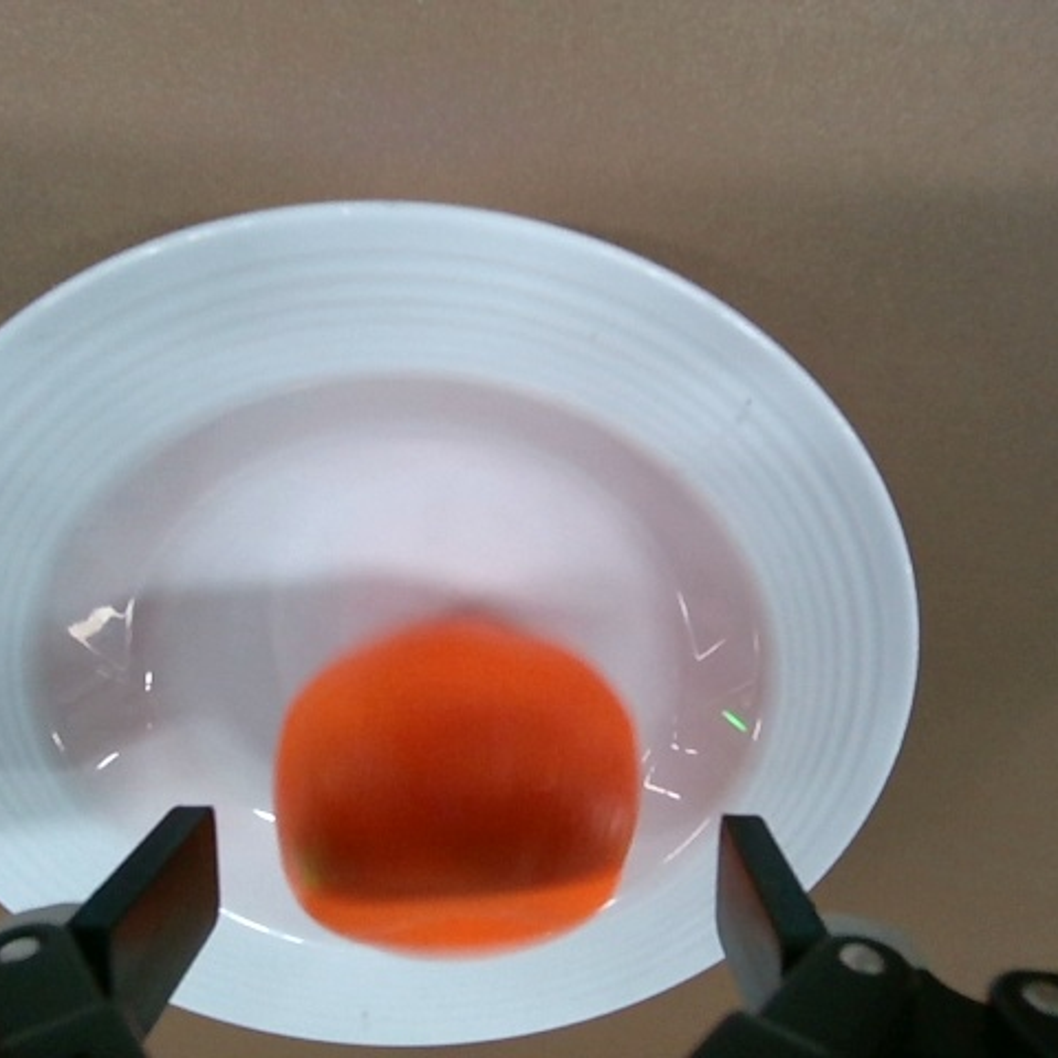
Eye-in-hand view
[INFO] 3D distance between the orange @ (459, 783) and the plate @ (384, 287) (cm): 9
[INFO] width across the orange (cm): 8
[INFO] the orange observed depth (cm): 17
